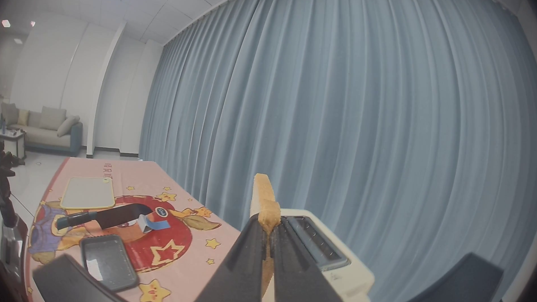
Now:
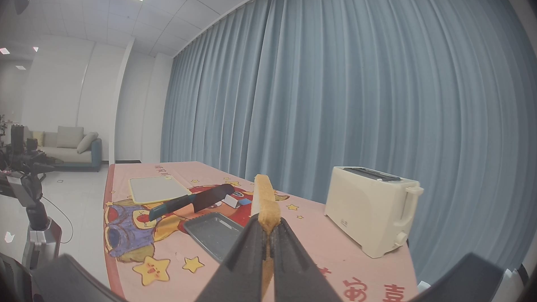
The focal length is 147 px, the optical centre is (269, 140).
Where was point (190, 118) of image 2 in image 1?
[167, 110]
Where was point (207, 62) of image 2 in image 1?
[191, 53]
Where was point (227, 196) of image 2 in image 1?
[141, 216]
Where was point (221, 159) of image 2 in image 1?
[190, 157]
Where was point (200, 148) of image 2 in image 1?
[173, 144]
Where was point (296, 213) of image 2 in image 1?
[210, 253]
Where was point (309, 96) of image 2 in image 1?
[282, 100]
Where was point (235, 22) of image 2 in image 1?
[224, 14]
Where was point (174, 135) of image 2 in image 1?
[152, 126]
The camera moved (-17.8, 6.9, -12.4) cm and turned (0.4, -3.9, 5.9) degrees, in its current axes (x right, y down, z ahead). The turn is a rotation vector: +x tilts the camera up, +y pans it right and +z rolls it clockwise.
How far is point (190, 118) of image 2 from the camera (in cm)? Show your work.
Match in image 1: (167, 110)
Lens distortion: too large to triangulate
Depth by eye ≈ 217.5 cm
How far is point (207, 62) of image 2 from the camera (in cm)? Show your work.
Match in image 1: (191, 53)
Lens distortion: too large to triangulate
Depth by eye ≈ 201.0 cm
